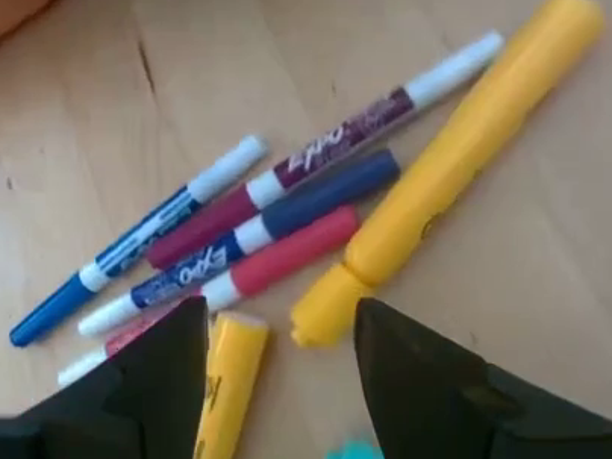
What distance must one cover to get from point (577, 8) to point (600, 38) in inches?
0.80

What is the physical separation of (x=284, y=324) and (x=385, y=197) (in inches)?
2.38

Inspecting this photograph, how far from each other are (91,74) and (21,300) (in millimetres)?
115

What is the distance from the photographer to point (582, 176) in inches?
6.53

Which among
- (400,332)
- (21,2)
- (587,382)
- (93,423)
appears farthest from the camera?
(21,2)

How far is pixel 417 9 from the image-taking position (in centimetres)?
18.9

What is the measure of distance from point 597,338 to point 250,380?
111 mm

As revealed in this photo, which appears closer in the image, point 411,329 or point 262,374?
point 411,329

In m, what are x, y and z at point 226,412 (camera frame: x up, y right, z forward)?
(-0.066, -0.029, 0.173)

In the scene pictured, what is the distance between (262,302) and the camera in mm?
190

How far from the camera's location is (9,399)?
0.219 metres

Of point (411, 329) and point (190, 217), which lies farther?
point (190, 217)

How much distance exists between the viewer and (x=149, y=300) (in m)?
0.193

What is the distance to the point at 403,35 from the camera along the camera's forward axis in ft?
0.619

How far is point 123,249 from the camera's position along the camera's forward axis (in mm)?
196

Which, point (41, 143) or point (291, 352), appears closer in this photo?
point (291, 352)

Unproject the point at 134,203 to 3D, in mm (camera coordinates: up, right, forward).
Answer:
(12, -77, 212)

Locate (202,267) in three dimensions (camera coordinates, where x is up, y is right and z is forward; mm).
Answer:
(-15, -41, 188)

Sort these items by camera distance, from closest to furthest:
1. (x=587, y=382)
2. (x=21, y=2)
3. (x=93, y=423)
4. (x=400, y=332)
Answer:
(x=93, y=423), (x=400, y=332), (x=587, y=382), (x=21, y=2)

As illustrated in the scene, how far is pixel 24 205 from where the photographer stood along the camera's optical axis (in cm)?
23.0

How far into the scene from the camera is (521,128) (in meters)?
0.172

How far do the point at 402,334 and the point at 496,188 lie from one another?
10.2 centimetres

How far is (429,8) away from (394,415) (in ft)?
0.497
